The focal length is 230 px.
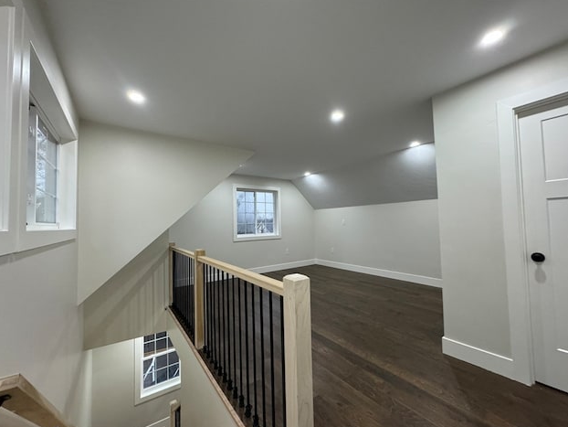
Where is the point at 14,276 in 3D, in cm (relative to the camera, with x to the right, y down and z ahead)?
(-120, 28, 100)

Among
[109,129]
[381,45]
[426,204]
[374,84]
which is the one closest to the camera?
[381,45]

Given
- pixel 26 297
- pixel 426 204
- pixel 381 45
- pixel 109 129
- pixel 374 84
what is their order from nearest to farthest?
pixel 26 297 → pixel 381 45 → pixel 374 84 → pixel 109 129 → pixel 426 204

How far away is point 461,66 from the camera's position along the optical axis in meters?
1.68

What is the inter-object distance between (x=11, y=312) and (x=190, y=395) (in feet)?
6.13

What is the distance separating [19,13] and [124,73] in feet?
2.35

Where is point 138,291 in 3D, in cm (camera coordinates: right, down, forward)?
(-204, 109, 318)

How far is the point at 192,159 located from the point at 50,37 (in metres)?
1.72

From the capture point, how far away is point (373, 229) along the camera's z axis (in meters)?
4.98

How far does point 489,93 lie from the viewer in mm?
1751

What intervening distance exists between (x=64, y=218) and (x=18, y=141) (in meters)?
1.39

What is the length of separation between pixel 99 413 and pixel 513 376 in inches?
211

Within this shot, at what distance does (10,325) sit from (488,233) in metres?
2.85

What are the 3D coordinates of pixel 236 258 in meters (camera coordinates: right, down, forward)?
(-1.06, 0.98, 5.01)

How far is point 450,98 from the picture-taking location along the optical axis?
197 cm

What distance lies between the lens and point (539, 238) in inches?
63.3

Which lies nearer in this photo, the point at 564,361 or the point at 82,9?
the point at 82,9

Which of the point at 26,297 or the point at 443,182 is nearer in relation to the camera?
the point at 26,297

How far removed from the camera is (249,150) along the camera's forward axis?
137 inches

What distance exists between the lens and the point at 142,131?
2.71 m

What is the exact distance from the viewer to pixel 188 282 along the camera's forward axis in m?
2.80

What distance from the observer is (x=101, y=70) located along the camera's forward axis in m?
1.65

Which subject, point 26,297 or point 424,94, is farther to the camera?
point 424,94
